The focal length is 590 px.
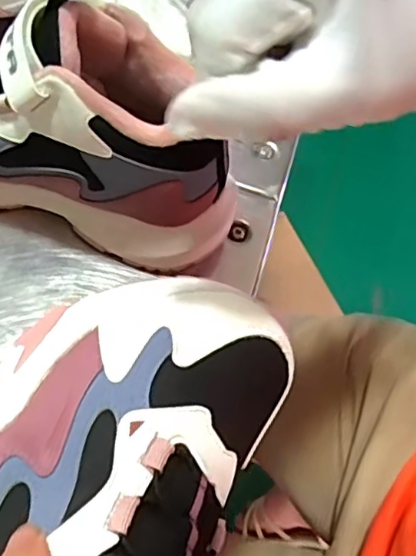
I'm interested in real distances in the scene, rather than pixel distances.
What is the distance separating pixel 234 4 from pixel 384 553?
0.368m

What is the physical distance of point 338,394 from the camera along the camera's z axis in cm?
52.1

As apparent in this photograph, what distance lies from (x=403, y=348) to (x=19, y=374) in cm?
35.8

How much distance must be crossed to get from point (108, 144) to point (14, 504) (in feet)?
0.508

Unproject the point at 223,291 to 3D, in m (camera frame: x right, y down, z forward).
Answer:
(0.007, 0.005, 0.275)

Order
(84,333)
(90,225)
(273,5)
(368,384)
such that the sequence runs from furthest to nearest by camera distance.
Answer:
(368,384) > (90,225) > (84,333) > (273,5)

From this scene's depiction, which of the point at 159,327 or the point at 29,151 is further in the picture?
the point at 29,151

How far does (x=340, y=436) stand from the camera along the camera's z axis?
51.1 centimetres

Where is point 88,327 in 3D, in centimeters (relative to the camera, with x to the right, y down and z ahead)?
(-5.0, 2.0, 24.7)

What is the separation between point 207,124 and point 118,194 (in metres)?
0.139

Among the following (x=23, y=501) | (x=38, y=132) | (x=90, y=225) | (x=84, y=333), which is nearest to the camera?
(x=23, y=501)

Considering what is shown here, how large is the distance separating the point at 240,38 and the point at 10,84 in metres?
0.136

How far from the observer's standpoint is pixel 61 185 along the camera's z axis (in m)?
0.309

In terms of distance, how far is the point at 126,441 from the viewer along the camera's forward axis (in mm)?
218

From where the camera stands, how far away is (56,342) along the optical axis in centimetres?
24.6

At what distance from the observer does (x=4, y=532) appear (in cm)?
19.4

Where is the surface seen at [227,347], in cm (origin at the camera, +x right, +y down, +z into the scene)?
(0.7, 2.8, 25.3)

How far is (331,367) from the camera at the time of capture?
21.02 inches

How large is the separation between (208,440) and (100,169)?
136 mm

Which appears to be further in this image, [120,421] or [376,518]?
[376,518]

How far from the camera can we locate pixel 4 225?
35.6 cm

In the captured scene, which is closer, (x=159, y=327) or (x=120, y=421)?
(x=120, y=421)

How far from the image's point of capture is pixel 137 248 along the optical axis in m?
0.345
